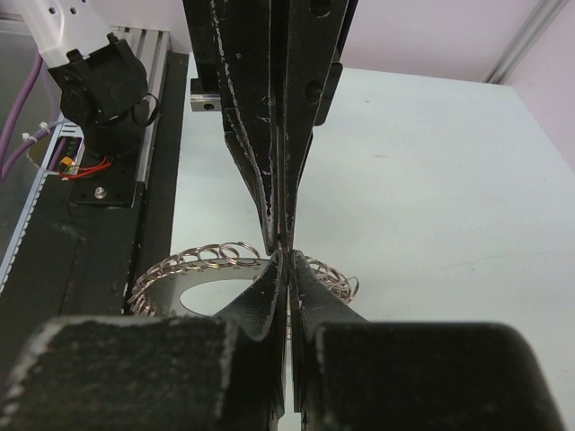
checking depth order, the point at (510, 123) or the point at (36, 250) nearer the camera?
=> The point at (36, 250).
What's the depth of the point at (128, 126) in this frame (cm)?
=> About 44.0 cm.
From where this photo was taken, how far away is the point at (204, 44) (cm)?
=> About 17.9 cm.
What depth does the camera see the point at (100, 305) at (cm)?
=> About 36.0 cm.
Need depth of the point at (349, 144) from the camera. Answer in cm.
=> About 57.4 cm.
